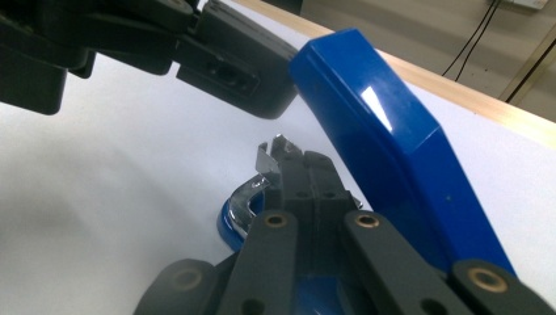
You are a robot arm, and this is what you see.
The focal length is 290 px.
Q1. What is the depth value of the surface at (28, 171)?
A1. approximately 5.9 inches

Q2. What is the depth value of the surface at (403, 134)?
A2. approximately 3.2 inches

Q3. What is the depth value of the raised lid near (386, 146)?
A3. approximately 3.1 inches

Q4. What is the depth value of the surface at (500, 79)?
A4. approximately 43.4 inches

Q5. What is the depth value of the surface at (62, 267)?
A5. approximately 4.6 inches

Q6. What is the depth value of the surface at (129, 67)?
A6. approximately 9.2 inches

